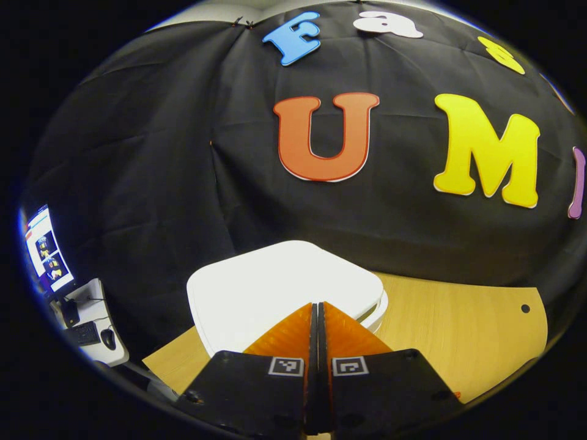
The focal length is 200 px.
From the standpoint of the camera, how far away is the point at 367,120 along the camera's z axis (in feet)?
1.283

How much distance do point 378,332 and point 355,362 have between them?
408 mm

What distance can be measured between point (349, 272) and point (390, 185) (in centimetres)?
30.5

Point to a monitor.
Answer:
[45,250]

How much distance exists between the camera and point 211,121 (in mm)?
629

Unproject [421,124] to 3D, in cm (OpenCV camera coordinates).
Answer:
(28.1, -25.4, 32.6)

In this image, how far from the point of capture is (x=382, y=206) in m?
0.441

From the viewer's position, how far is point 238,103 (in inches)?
22.05

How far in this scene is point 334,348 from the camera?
0.079 m

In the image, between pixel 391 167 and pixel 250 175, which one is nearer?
pixel 391 167

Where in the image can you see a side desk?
(116, 354)

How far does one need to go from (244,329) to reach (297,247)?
0.530 feet

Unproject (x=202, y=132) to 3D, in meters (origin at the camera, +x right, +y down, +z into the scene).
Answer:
(-0.357, -0.372, 0.616)

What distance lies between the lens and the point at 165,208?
1.962 ft

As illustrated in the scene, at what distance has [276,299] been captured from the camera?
0.187m

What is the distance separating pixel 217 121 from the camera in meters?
0.620

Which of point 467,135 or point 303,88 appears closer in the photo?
point 467,135

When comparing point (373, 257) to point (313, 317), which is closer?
point (313, 317)

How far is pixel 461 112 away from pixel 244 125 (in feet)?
2.071
